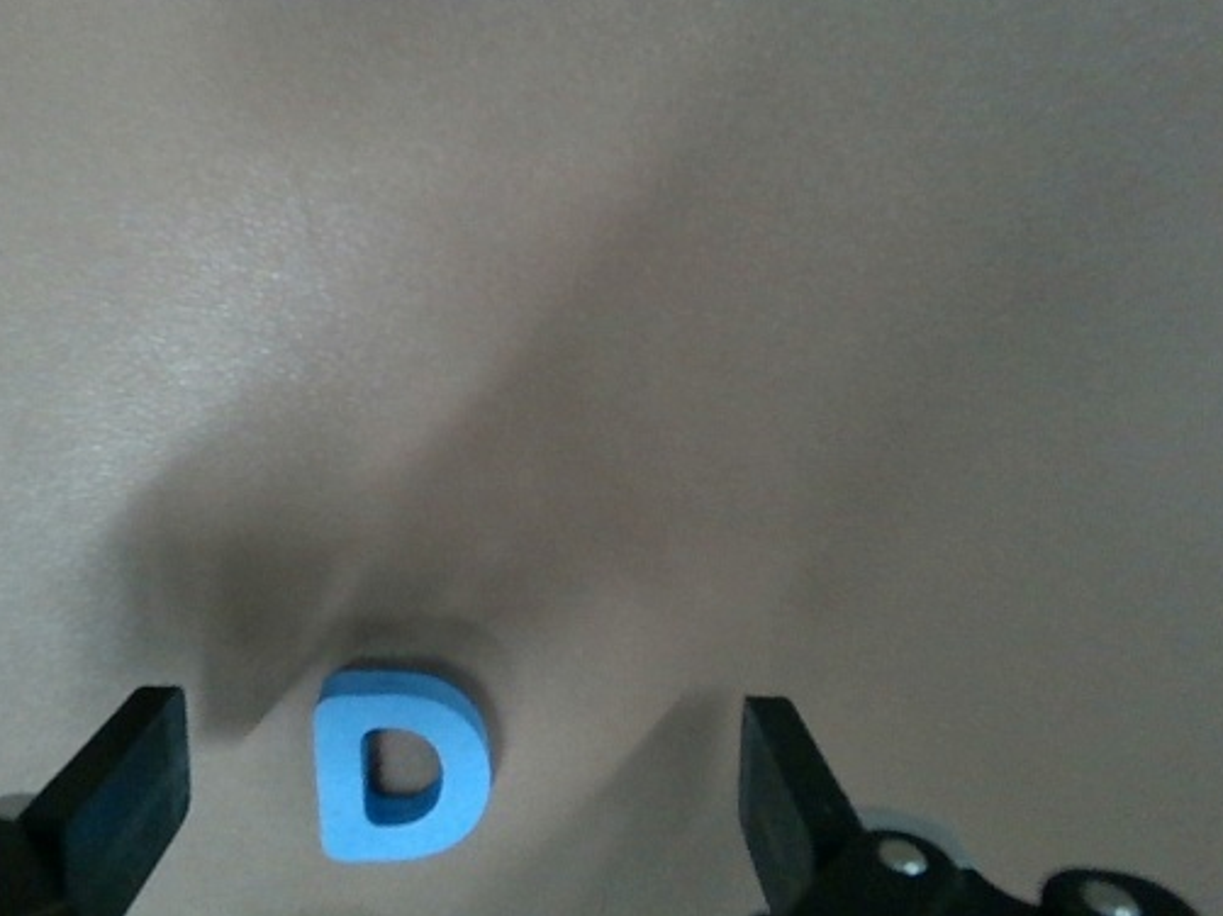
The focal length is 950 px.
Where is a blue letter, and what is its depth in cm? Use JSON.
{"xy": [366, 824], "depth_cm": 15.7}
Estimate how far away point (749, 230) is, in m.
0.14
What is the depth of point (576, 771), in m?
0.16
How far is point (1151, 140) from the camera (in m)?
0.14
